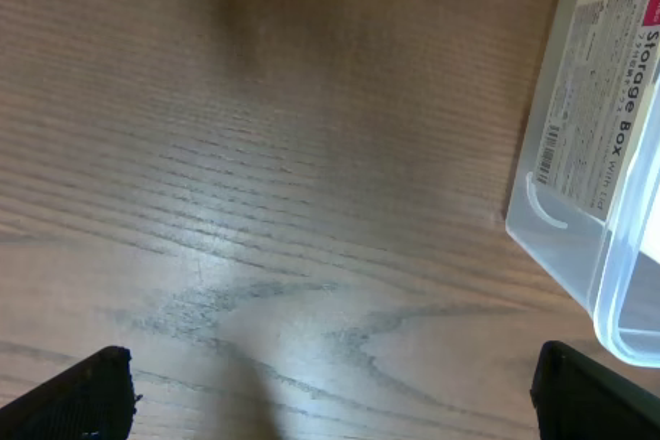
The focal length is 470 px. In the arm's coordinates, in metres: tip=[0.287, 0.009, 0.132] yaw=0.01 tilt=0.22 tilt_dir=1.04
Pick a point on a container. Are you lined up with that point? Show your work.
Container: pixel (640, 0)
Spot straight below the gripper: (288, 194)
Gap right in the picture ≈ 0.116 m
Gap up in the picture ≈ 0.084 m
Picture right, in the arm's axes = (cos(yaw), sin(yaw)) = (cos(0.01), sin(0.01)) = (1.000, 0.010)
Picture up, in the arm's axes = (-sin(yaw), cos(yaw)) = (-0.010, 1.000)
Move = gap right × picture right + gap up × picture up = 0.116 × (1.000, 0.010) + 0.084 × (-0.010, 1.000) = (0.115, 0.085) m
Target = tip + move = (0.287, 0.009) + (0.115, 0.085) = (0.402, 0.094) m
Distance to move = √(0.115² + 0.085²) = 0.143 m
Lined up (within 0.02 m)? 0.143 ≥ 0.02, so no
